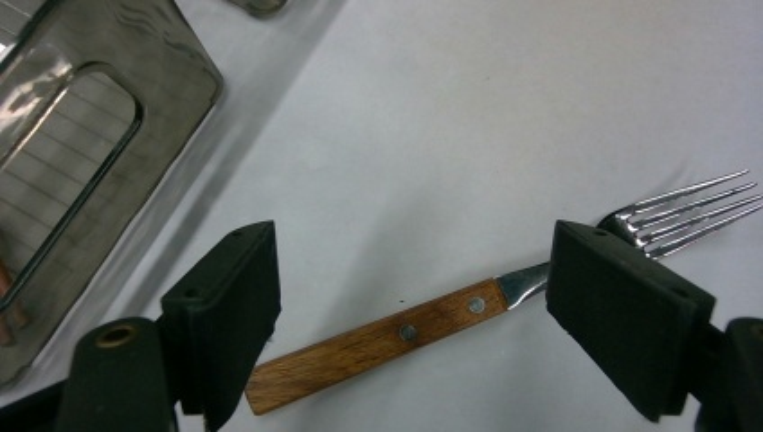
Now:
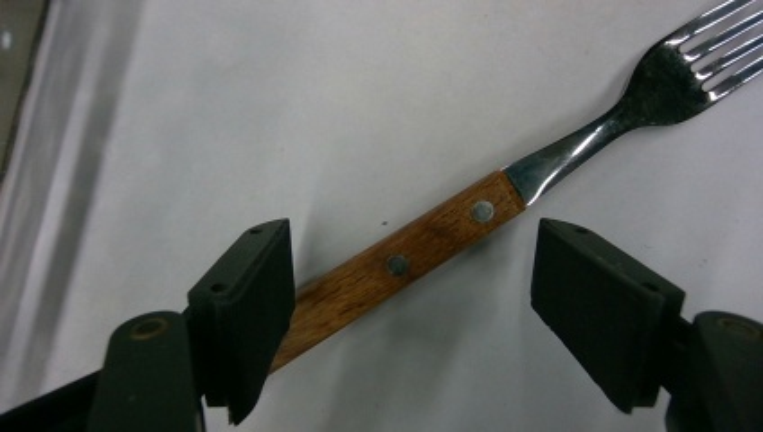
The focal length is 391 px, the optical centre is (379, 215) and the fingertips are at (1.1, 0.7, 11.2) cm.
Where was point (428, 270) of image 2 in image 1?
[430, 341]
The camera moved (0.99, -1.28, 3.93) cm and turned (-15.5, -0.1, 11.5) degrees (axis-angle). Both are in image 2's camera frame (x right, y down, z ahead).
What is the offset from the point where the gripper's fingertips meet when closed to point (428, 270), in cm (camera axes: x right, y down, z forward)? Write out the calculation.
Match in image 1: (430, 341)
Lens distortion: small
With the camera's turn undone = (430, 341) rotated by (15.5, 0.1, -11.5) degrees = (441, 220)
Parallax in y = 220 - 270 = -50 px
Pixels from centre = 220 - 215 = 5 px
Depth = (focal length * move down - pixels from centre * move ahead) / parallax = (391 * (-1.28) - 5 * 3.93) / (-50) = (-500.48 - 19.65) / (-50) = -520.13 / (-50) = 10.4 cm
Right of the camera = (x - centre x) * depth / focal length = (428 - 379) * 10.4 / 391 = 1.3 cm
Down from the camera = (y - centre y) * depth / focal length = (270 - 215) * 10.4 / 391 = 1.5 cm
Offset = (right, down, depth) - fingertips = (1.3, 1.5, 10.4) - (1.1, 0.7, 11.2) = (0.2, 0.8, -0.8) cm
Between the fingers? yes
